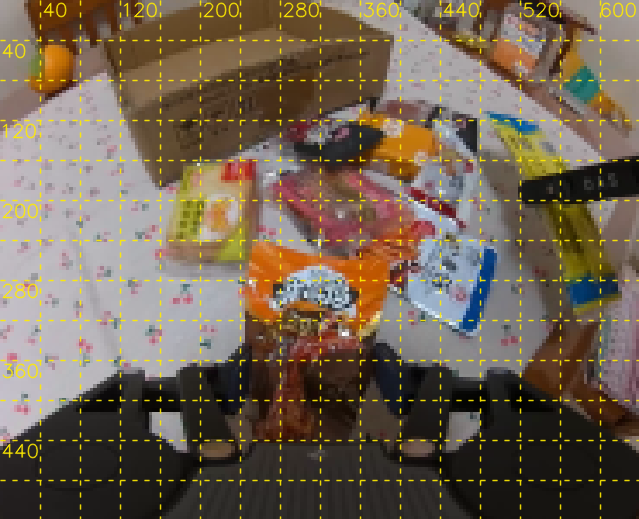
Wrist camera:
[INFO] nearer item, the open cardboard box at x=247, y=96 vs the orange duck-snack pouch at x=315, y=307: the orange duck-snack pouch
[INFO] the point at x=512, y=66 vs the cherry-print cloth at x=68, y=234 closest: the cherry-print cloth at x=68, y=234
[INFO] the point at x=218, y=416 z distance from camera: 0.071 m
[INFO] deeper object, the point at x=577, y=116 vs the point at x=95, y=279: the point at x=577, y=116
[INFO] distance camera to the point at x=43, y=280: 0.198 m
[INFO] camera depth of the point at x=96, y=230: 0.225 m
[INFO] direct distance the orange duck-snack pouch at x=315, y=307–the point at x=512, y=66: 0.524 m
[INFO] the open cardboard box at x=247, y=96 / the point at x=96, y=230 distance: 0.157 m
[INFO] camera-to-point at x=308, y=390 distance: 0.129 m
